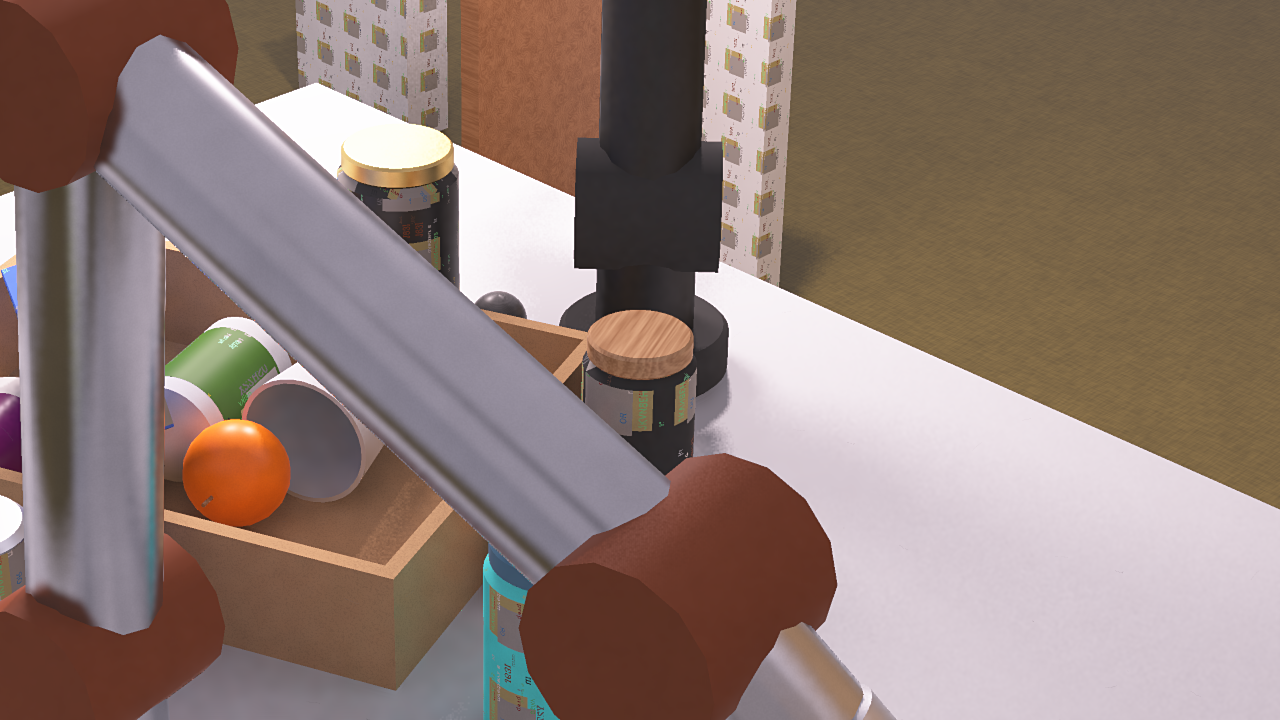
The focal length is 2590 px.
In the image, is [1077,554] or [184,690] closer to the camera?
[184,690]

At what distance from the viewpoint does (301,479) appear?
161.5 cm

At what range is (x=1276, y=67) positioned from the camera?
435.7 cm

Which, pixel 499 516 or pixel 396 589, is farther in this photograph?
pixel 396 589

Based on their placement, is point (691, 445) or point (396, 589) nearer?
point (396, 589)

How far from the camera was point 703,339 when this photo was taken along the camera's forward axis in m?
1.732

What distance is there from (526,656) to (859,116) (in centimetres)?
322.5

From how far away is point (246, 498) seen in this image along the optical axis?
60.72 inches

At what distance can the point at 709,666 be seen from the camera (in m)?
0.924

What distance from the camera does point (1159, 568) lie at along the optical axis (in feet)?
5.151

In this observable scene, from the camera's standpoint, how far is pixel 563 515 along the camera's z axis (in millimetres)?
968

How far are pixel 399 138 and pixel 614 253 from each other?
17.6 cm

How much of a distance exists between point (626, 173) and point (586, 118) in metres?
1.753

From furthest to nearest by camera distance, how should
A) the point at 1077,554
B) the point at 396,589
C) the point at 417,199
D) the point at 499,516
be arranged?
the point at 417,199 → the point at 1077,554 → the point at 396,589 → the point at 499,516

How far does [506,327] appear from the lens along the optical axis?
1.663 metres

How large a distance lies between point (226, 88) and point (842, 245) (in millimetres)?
2711

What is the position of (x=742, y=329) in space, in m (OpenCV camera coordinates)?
(0.072, -0.021, 1.818)

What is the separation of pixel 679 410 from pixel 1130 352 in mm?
2013

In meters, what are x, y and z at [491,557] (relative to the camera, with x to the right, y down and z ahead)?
(-0.077, 0.102, 1.334)

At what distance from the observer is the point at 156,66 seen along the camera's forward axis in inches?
41.55

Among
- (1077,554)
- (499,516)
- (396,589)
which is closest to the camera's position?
(499,516)

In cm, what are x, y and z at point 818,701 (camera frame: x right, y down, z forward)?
(6.6, 12.7, 96.4)

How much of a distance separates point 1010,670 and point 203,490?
48.7cm
